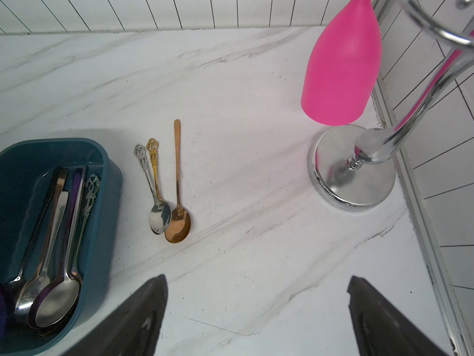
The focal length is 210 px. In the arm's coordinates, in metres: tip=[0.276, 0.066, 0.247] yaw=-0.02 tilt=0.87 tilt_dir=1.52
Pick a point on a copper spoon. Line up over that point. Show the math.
Copper spoon: at (177, 230)
Going straight down, the gripper lands at: (251, 274)
Error right in the image: about -0.108 m
Error up in the image: about 0.054 m
Image right, in the arm's axes = (cos(yaw), sin(yaw)) = (cos(-0.02), sin(-0.02)) = (1.000, -0.020)
Image up, in the arm's axes = (-sin(yaw), cos(yaw)) = (0.020, 1.000)
Move = error right * image right + error up * image up = -0.108 * (1.000, -0.020) + 0.054 * (0.020, 1.000) = (-0.107, 0.056) m
Target = tip + move = (0.276, 0.066) + (-0.107, 0.056) = (0.169, 0.122) m
Length of the move = sqrt((-0.107)^2 + 0.056^2) = 0.121 m
Lined up before moving (within 0.02 m)? 0.121 >= 0.02, so no
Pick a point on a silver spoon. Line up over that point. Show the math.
Silver spoon: at (159, 217)
Going straight down, the gripper lands at: (251, 274)
Error right in the image: about -0.140 m
Error up in the image: about 0.071 m
Image right, in the arm's axes = (cos(yaw), sin(yaw)) = (cos(-0.02), sin(-0.02)) = (1.000, -0.020)
Image up, in the arm's axes = (-sin(yaw), cos(yaw)) = (0.020, 1.000)
Move = error right * image right + error up * image up = -0.140 * (1.000, -0.020) + 0.071 * (0.020, 1.000) = (-0.139, 0.074) m
Target = tip + move = (0.276, 0.066) + (-0.139, 0.074) = (0.137, 0.140) m
Length of the move = sqrt((-0.139)^2 + 0.074^2) = 0.157 m
Lined up before moving (within 0.02 m)? 0.157 >= 0.02, so no
